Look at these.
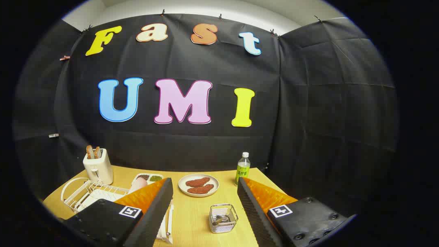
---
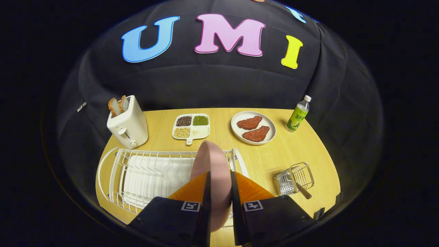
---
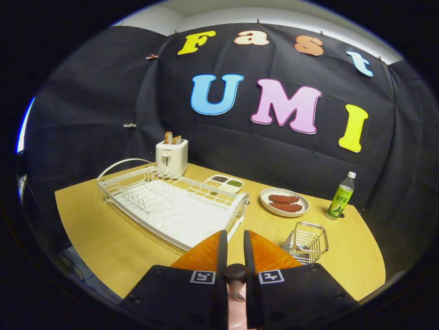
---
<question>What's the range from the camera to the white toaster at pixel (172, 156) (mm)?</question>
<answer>approximately 588 mm</answer>
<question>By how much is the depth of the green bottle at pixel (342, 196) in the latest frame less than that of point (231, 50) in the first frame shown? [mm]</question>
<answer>454 mm</answer>
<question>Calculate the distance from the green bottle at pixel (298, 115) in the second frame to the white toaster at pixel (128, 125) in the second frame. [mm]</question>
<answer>approximately 659 mm</answer>
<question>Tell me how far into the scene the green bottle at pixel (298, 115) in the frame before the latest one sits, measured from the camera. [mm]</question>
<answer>approximately 405 mm</answer>
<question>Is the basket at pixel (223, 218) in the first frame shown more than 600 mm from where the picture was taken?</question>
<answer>no</answer>
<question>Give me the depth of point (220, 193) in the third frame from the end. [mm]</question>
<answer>approximately 537 mm</answer>
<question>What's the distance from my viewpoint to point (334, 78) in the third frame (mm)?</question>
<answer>approximately 501 mm</answer>
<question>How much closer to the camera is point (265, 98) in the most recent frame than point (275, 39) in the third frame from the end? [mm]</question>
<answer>276 mm</answer>
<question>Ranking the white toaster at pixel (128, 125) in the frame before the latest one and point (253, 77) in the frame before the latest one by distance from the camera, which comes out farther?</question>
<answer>point (253, 77) in the frame before the latest one</answer>
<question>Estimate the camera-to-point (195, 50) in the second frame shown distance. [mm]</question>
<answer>approximately 374 mm</answer>
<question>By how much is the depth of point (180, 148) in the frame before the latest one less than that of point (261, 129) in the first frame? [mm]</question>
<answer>584 mm</answer>
